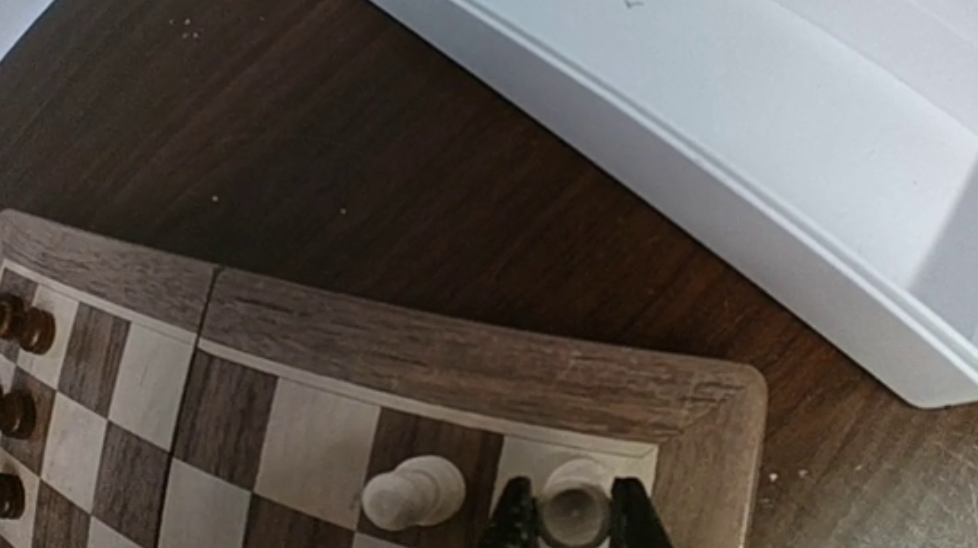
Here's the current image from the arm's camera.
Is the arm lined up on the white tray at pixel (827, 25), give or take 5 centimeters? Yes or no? no
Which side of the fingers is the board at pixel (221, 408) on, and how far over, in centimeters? left 9.1
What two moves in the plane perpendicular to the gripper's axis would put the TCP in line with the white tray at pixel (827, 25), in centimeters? right 8.1 and up 6.4
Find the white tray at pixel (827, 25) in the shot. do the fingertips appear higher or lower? lower
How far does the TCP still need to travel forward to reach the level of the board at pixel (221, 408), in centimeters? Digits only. 3.2
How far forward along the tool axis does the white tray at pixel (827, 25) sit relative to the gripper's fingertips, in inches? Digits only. 4.8
